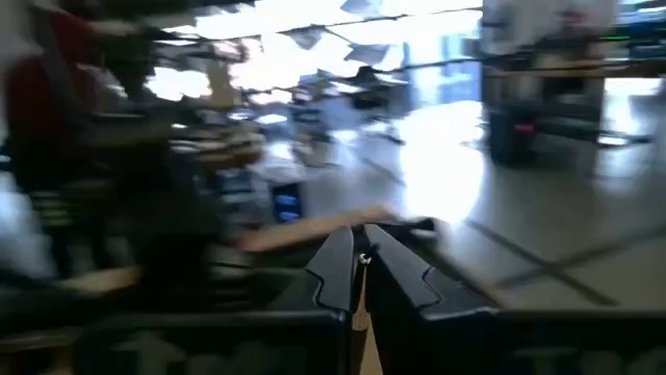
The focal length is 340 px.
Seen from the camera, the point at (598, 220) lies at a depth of 209.8cm.
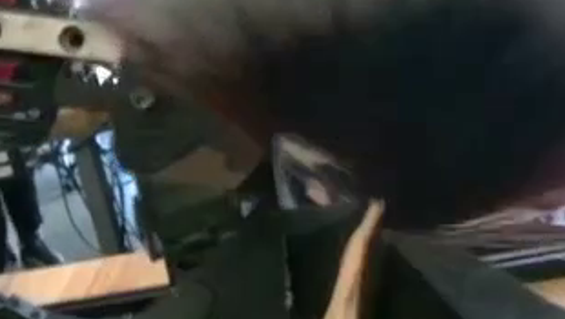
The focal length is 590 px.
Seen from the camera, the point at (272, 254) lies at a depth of 7.9cm.
